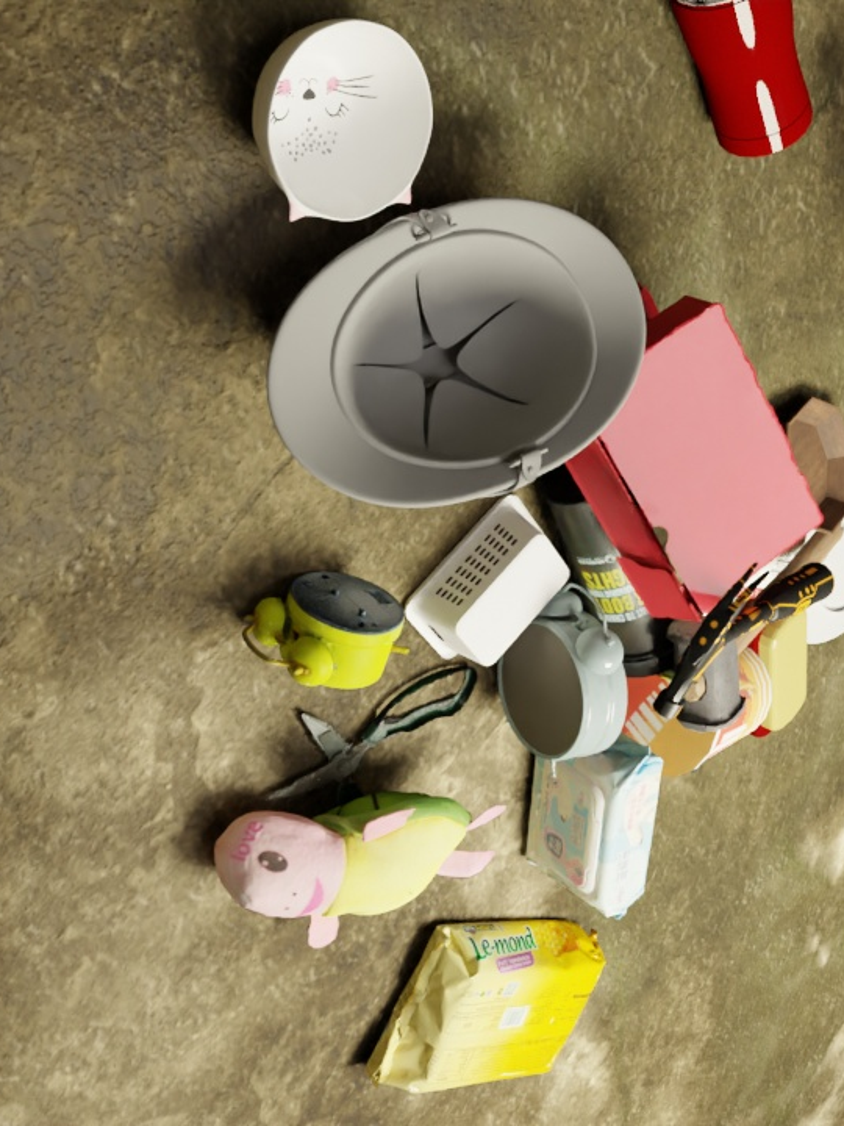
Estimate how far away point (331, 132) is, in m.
0.828
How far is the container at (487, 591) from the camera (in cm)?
112.8
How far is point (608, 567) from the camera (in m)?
1.150
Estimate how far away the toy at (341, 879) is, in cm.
110.9
